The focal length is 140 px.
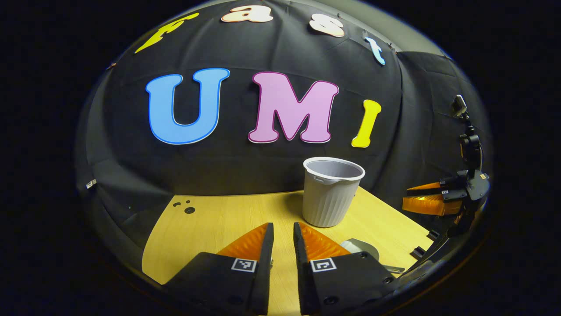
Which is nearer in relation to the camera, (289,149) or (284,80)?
(284,80)

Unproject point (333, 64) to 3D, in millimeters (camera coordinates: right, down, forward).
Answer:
(233, -474, 440)

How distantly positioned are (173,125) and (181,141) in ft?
0.251

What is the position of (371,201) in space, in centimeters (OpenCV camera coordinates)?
(51.5, 26.1, 64.0)

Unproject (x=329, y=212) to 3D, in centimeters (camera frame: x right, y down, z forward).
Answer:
(17.2, 20.7, 43.8)

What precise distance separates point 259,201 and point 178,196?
46.5cm

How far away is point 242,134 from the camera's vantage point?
508 mm

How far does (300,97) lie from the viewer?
486mm

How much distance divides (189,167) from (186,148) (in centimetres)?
10.3

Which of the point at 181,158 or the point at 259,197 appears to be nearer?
the point at 181,158

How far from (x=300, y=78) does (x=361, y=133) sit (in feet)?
1.506

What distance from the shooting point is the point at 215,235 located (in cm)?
41.1

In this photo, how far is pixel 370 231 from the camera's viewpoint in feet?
1.366

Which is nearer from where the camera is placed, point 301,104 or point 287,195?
point 301,104

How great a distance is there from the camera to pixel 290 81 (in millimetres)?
441

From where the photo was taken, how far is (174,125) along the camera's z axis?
395 millimetres

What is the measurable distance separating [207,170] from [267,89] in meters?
0.441

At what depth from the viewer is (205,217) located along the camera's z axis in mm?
494

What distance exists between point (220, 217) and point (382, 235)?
692mm

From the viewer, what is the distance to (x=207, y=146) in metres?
0.492

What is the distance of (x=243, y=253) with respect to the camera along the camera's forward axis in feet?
0.274
